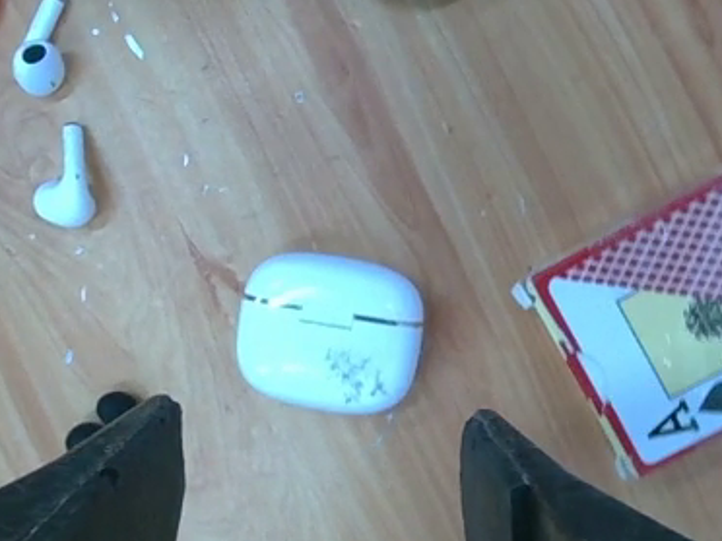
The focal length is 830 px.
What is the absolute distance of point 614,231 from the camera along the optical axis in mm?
233

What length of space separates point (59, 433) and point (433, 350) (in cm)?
12.6

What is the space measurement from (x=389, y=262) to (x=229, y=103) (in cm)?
6.9

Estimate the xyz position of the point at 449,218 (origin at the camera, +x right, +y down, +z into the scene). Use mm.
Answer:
(27, -16, 254)

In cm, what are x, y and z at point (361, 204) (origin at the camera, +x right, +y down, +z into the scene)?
(0.0, -2.0, 25.7)

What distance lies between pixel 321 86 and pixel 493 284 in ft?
0.261

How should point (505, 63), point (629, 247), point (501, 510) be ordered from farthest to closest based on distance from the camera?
point (505, 63) > point (629, 247) > point (501, 510)

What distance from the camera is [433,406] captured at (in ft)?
0.844

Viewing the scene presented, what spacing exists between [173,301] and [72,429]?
0.170 feet

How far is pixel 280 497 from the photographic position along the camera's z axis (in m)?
0.264

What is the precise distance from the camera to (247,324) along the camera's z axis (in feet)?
0.793

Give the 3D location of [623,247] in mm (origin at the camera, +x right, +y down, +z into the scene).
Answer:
(72, -6, 230)

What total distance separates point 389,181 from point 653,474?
0.121 metres

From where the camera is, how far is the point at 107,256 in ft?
0.871

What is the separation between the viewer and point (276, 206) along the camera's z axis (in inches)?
10.22

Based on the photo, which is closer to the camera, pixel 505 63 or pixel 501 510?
pixel 501 510

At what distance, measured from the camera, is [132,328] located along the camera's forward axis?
266mm

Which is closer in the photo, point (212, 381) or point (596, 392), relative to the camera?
point (596, 392)

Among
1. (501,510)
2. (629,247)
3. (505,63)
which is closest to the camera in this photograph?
(501,510)

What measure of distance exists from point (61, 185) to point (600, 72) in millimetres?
164

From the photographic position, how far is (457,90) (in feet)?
0.829

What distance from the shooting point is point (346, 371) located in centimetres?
23.6

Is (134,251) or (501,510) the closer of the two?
(501,510)
